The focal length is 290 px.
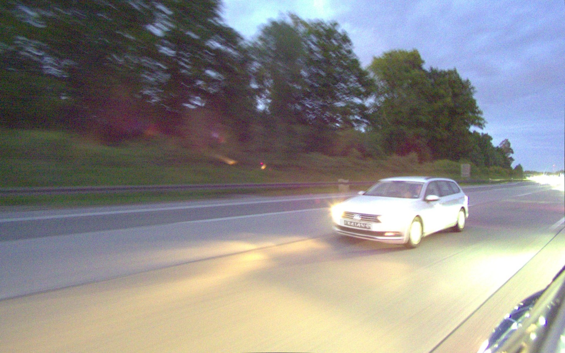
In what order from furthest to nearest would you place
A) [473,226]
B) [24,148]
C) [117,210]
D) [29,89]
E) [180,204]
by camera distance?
[29,89], [24,148], [180,204], [117,210], [473,226]

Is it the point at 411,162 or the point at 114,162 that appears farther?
the point at 411,162

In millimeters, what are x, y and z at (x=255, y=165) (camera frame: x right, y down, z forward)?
(-2089, -642, 26245)

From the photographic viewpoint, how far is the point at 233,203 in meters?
14.9

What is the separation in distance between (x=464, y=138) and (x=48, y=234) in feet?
274

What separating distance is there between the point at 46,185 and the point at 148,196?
4.86 metres

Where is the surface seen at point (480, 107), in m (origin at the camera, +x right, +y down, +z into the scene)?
(47.38, -14.78, 68.51)

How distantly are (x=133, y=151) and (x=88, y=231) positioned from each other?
1362cm

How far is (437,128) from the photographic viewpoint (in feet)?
214

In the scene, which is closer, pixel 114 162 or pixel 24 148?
pixel 24 148

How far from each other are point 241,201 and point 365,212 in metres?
10.5

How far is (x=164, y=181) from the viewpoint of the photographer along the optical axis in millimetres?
19196

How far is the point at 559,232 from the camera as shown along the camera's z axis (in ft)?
24.9

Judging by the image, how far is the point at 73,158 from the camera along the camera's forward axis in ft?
56.8

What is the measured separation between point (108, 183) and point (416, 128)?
58739mm

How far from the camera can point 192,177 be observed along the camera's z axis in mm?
20437

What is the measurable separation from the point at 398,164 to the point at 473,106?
135ft

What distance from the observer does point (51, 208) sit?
12.1m

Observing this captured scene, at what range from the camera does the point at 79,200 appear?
515 inches

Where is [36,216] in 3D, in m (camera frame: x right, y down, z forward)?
(-8.47, 1.44, 10.21)

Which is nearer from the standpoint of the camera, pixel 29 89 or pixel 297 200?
pixel 297 200

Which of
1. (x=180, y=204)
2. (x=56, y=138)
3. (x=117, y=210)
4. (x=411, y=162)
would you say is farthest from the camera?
(x=411, y=162)

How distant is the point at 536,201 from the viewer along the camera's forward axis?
53.3 ft
